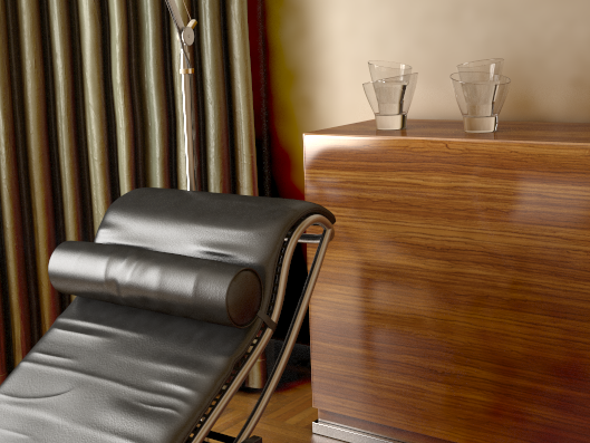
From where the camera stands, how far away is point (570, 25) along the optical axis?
9.00 ft

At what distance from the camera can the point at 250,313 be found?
209cm

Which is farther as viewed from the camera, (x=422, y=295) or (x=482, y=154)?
(x=422, y=295)

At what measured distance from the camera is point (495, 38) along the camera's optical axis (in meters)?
2.87

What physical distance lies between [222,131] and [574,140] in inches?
46.0

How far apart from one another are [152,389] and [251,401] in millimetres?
1191

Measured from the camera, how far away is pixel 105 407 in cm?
207

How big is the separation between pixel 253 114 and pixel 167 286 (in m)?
1.37

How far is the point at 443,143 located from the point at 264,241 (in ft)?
2.04

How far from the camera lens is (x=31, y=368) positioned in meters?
2.26

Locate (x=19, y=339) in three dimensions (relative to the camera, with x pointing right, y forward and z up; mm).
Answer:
(-904, 3194, -389)

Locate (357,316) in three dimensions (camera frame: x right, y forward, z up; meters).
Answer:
(0.17, 2.79, -0.26)

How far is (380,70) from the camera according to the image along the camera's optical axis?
8.93 feet

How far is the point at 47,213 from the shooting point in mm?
3159

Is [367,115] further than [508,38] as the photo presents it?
Yes

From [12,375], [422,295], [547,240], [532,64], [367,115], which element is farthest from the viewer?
[367,115]

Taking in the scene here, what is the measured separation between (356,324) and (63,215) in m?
1.09

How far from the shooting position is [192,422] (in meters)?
1.97

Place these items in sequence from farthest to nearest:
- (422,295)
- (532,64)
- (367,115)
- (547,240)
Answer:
1. (367,115)
2. (532,64)
3. (422,295)
4. (547,240)

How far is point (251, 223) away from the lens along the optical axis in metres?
2.22

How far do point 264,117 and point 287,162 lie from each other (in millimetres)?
175

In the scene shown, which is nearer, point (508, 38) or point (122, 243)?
point (122, 243)

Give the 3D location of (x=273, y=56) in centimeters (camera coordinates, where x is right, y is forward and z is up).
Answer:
(-7, 333, 56)
